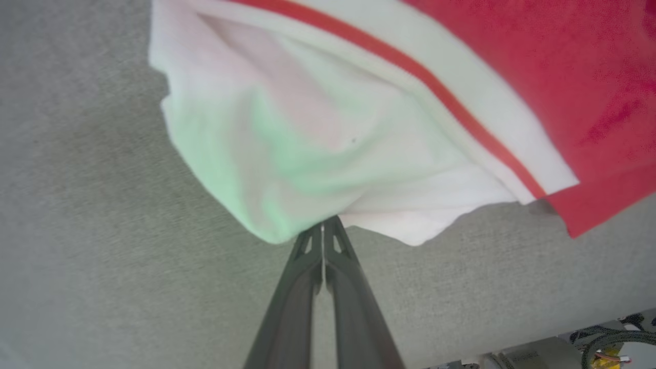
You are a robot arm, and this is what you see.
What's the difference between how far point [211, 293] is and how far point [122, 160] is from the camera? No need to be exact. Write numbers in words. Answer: Three centimetres.
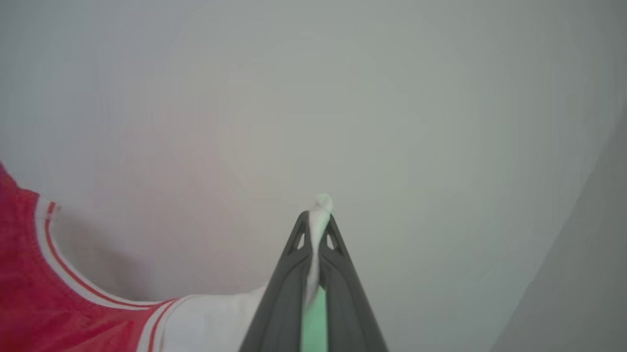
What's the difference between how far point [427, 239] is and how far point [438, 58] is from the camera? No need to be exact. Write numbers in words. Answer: Five centimetres.
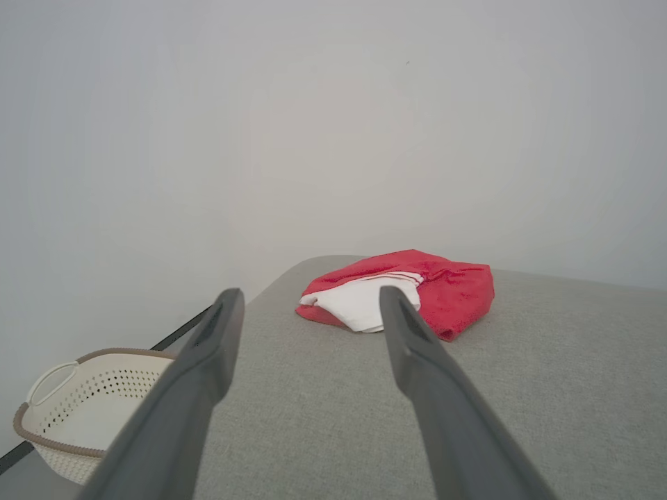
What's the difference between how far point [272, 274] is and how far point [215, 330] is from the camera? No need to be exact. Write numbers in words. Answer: Eighty-nine centimetres.
